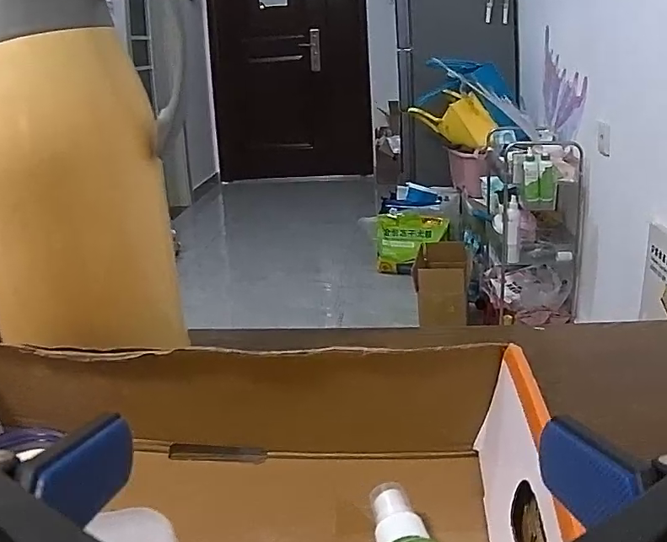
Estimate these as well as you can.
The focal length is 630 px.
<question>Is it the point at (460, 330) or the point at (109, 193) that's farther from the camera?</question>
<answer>point at (460, 330)</answer>
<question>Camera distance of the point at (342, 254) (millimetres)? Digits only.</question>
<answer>3161</answer>
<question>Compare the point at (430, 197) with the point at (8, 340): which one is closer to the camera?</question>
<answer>point at (8, 340)</answer>
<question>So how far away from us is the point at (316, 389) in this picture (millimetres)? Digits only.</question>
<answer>329</answer>
